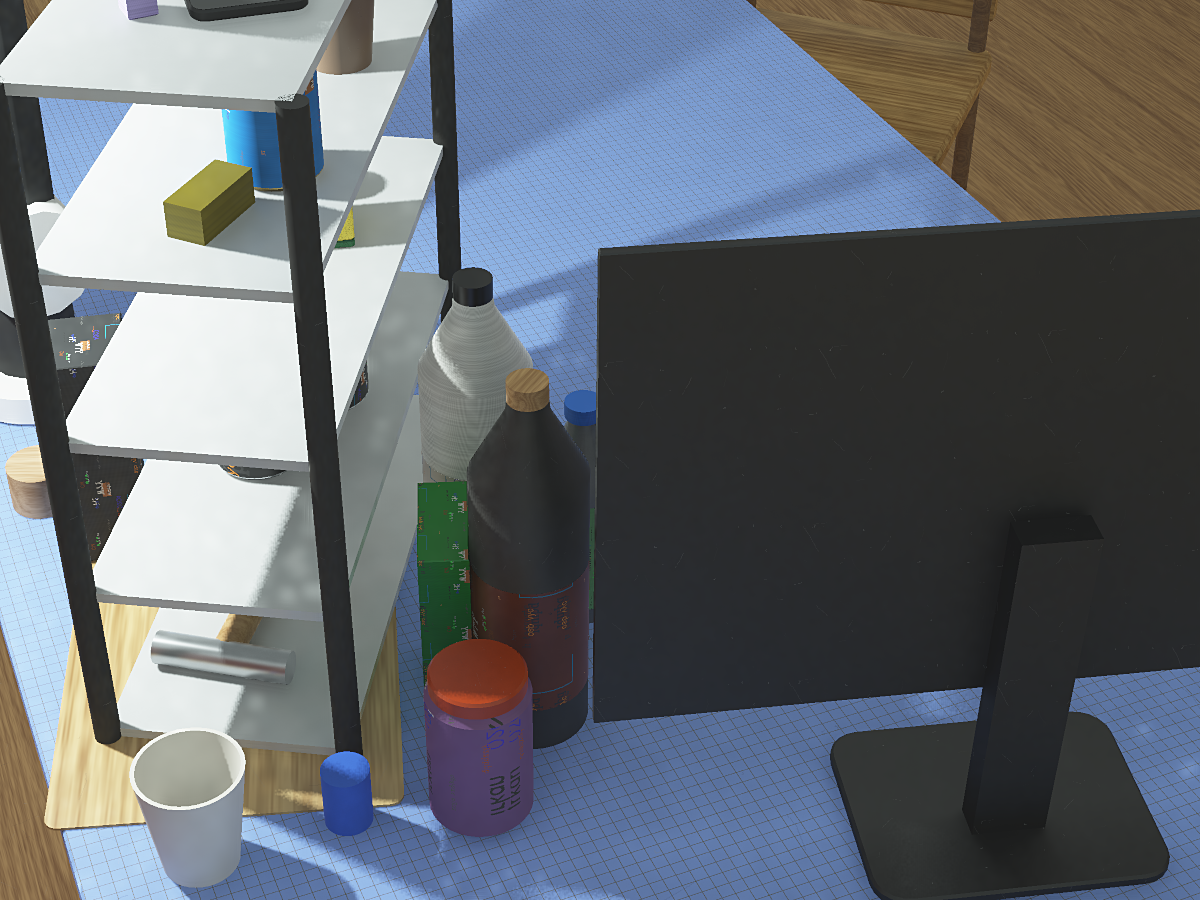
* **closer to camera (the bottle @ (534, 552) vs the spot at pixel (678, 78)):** the bottle @ (534, 552)
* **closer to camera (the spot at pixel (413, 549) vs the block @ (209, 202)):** the block @ (209, 202)
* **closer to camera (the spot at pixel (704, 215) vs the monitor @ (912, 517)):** the monitor @ (912, 517)
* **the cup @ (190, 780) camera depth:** 1.45 metres
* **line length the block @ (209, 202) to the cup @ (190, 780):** 0.42 metres
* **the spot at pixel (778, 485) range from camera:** 1.28 metres
